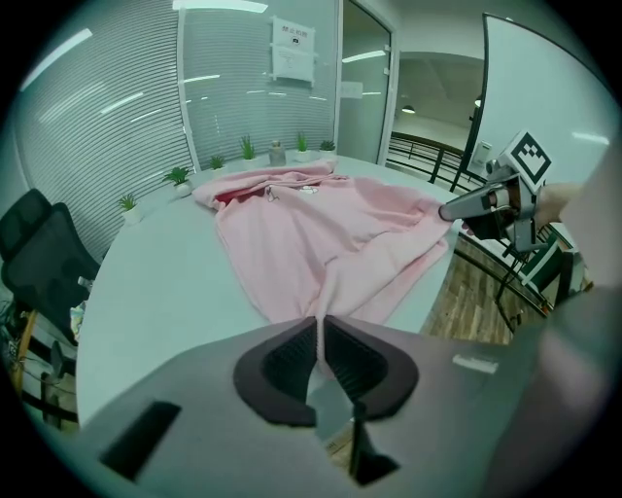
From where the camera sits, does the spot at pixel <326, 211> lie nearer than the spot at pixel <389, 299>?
nope
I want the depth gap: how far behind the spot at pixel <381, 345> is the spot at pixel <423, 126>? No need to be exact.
about 1355mm
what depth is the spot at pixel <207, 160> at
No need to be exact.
about 669mm
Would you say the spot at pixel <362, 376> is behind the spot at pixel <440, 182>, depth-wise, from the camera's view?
nope
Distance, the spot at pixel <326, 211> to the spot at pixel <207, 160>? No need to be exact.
about 905mm
